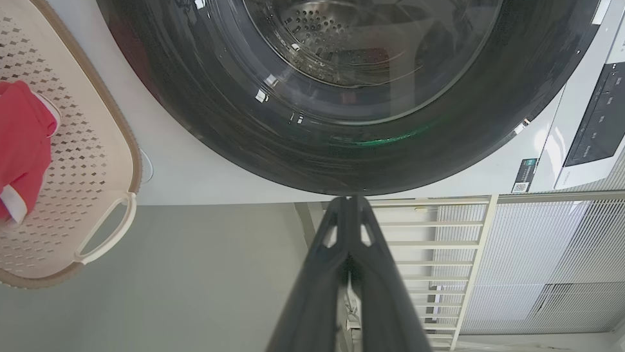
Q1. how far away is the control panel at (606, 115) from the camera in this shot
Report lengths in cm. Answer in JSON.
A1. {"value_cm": 32.8}

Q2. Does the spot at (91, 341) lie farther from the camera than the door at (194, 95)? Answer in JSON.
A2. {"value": true}

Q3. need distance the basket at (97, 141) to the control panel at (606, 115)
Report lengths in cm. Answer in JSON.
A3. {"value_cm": 66.0}

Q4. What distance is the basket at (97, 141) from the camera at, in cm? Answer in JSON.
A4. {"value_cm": 46.7}

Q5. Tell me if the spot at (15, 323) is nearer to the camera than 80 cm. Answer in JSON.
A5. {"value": true}

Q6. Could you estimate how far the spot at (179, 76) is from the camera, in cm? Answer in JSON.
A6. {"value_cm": 38.1}

